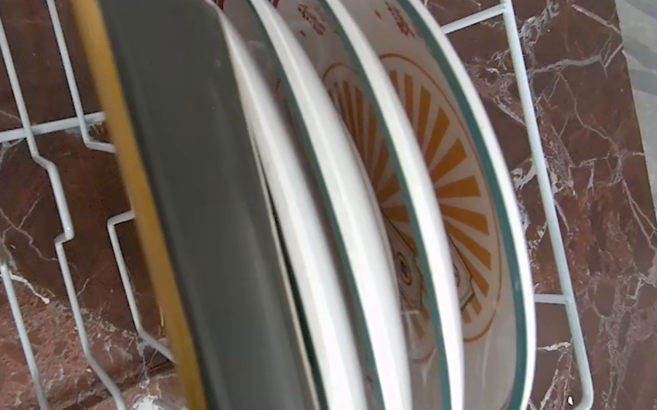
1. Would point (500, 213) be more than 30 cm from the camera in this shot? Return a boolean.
false
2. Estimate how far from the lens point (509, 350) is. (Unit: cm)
roughly 15.7 cm
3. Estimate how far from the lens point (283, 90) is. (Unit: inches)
roughly 4.9 in
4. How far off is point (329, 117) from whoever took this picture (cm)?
roughly 12.7 cm
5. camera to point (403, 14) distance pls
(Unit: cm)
roughly 15.9 cm
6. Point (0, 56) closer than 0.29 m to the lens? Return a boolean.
true
